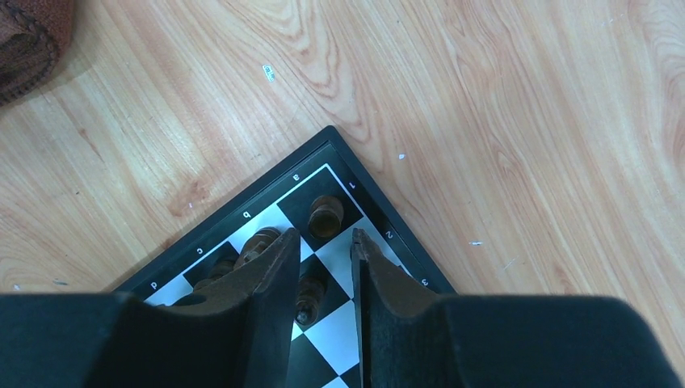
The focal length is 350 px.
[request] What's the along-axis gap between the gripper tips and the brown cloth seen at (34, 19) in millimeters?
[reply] 73 mm
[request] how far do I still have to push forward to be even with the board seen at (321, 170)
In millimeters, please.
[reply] 38 mm
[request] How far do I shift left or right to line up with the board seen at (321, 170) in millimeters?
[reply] Left 3 mm
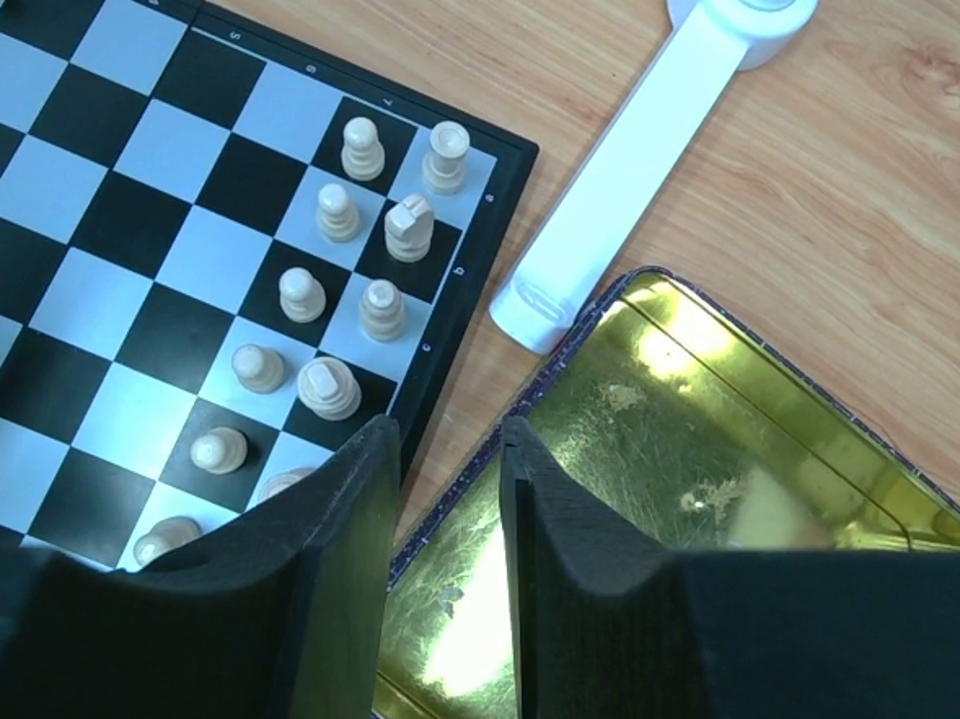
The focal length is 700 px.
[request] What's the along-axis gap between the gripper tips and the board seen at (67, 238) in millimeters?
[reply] 107 mm
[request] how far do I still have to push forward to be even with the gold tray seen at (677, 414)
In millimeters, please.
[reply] 78 mm
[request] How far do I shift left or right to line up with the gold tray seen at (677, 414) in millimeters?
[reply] Right 86 mm
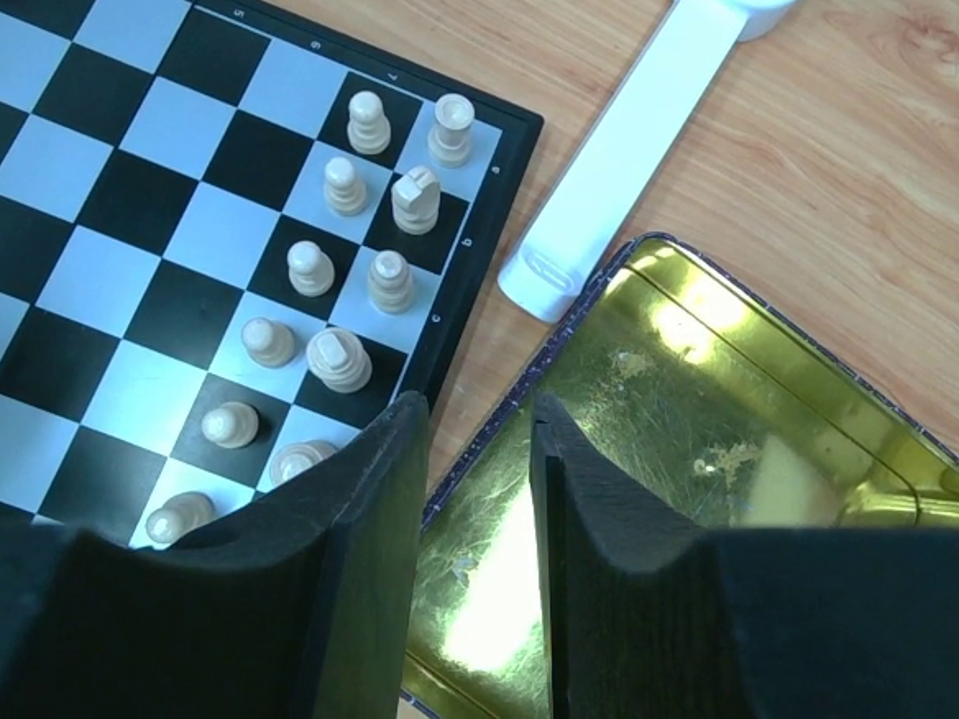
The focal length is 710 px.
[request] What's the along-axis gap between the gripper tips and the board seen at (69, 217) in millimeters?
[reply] 107 mm
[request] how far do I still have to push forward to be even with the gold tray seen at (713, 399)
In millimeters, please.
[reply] 79 mm
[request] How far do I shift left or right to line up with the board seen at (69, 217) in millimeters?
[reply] Left 149 mm
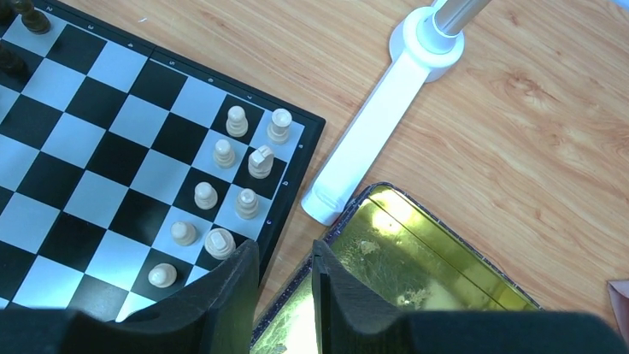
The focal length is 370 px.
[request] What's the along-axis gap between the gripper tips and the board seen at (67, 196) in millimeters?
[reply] 81 mm
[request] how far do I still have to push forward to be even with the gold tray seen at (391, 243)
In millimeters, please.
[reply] 83 mm
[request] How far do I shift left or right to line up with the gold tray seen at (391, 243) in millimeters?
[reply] Right 79 mm
